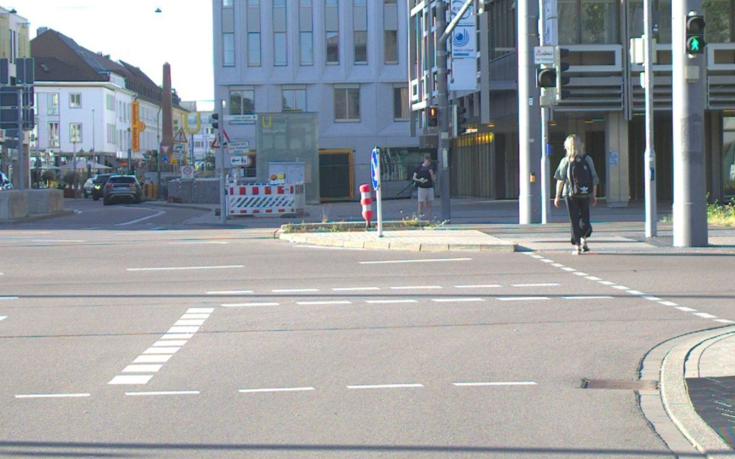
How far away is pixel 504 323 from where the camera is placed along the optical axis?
60.4ft

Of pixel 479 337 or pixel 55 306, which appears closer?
pixel 479 337

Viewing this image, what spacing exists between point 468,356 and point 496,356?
0.21m

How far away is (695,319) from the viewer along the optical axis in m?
18.9

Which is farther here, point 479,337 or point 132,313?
point 132,313

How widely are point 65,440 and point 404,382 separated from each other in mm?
3098

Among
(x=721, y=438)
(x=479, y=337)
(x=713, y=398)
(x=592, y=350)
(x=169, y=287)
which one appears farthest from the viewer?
(x=169, y=287)

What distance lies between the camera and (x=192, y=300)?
21.3 meters

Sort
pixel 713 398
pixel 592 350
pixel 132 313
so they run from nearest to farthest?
pixel 713 398, pixel 592 350, pixel 132 313

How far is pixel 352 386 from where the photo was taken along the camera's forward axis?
1367cm

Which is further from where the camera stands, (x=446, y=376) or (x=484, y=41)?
(x=484, y=41)

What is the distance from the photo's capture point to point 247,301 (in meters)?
21.3

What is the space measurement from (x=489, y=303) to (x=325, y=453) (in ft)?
33.7

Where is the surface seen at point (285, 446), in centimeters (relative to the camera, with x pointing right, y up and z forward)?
(-42, -112, 1092)

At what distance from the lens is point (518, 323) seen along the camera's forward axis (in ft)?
60.3

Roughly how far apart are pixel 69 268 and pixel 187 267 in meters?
1.56

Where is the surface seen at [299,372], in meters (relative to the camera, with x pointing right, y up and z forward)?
(-0.47, -0.98, 14.46)

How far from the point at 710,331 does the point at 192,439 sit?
7.41 meters

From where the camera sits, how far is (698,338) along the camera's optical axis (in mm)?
16967

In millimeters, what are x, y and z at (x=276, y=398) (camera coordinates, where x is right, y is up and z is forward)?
(-562, -1038, 12956)

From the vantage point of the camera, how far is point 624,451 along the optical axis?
35.1 ft

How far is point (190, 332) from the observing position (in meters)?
17.9

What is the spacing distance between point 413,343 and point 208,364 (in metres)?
2.15
